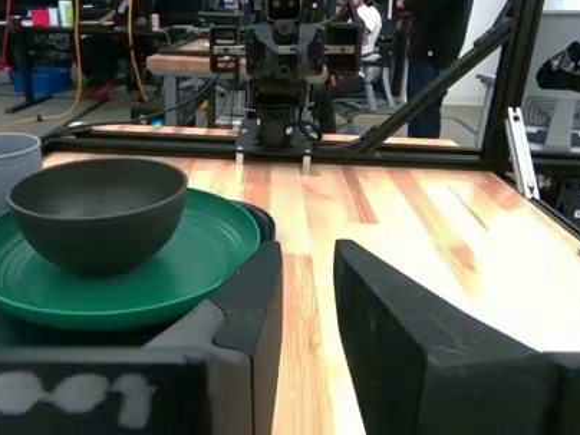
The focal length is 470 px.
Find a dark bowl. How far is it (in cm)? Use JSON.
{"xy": [92, 239], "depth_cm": 35.0}
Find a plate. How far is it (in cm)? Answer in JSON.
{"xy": [58, 299], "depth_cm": 37.8}
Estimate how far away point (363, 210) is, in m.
0.595
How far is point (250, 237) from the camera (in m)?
0.448
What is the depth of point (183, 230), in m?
0.497
